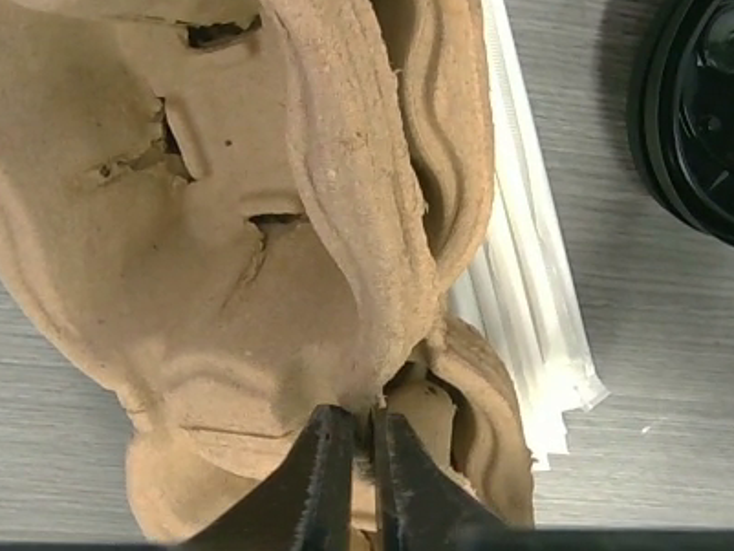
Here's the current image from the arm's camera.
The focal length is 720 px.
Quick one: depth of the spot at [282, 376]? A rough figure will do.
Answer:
About 153 millimetres.
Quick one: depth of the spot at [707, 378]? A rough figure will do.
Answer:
About 275 millimetres.
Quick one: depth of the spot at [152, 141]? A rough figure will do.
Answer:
About 183 millimetres.
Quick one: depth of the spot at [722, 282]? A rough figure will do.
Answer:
About 260 millimetres.
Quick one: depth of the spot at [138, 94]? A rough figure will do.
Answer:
About 177 millimetres.
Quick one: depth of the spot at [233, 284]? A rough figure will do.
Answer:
About 173 millimetres.
